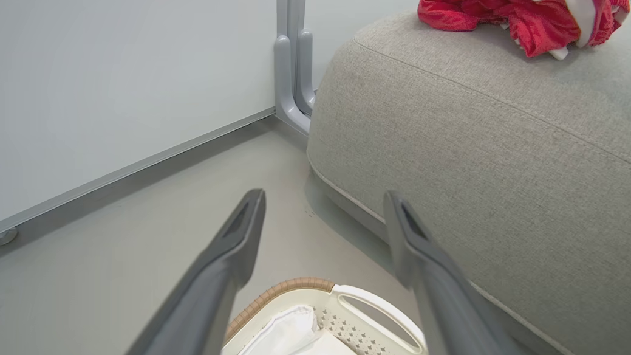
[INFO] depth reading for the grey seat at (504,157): 30.7 cm
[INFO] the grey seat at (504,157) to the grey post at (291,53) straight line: 55.3 cm
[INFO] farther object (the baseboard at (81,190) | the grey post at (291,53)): The grey post
